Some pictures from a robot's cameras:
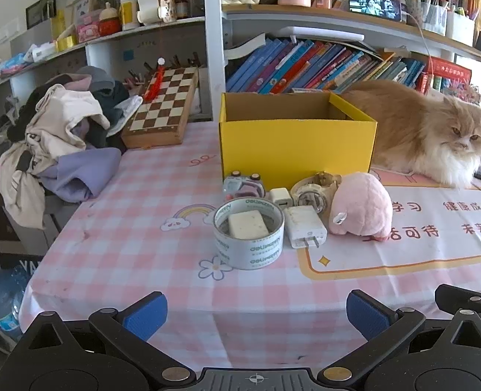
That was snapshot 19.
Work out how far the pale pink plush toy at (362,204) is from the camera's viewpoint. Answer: ~11.6 in.
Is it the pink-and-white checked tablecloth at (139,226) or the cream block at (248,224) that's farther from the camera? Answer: The pink-and-white checked tablecloth.
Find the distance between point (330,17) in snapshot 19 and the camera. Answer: ~25.4 in.
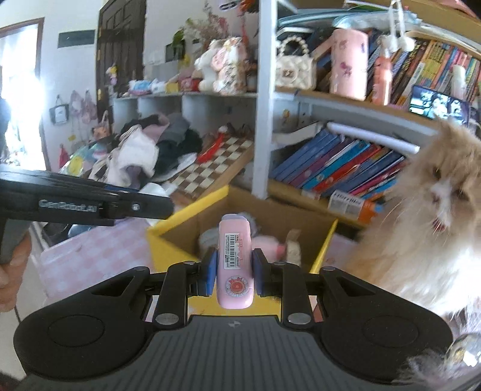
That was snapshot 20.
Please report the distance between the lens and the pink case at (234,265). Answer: ~5.0 in.
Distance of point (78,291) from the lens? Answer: ~12.8 in.
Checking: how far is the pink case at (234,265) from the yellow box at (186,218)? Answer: ~10.8 in.
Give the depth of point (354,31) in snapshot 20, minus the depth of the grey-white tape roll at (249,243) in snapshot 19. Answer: 1.7 in.
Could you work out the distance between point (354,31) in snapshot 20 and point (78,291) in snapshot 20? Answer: ~30.2 in.
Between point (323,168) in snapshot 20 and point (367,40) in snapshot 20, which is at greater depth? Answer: Point (323,168) in snapshot 20.
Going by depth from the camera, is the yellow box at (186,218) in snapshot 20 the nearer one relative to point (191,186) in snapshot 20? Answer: Yes.
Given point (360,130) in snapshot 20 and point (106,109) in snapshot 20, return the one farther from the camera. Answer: Point (106,109) in snapshot 20.
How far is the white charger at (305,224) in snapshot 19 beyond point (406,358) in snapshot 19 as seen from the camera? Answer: ~10.7 in.
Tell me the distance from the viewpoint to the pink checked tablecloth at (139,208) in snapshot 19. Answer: ~16.4 in.
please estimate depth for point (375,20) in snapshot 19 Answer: ~22.9 in.
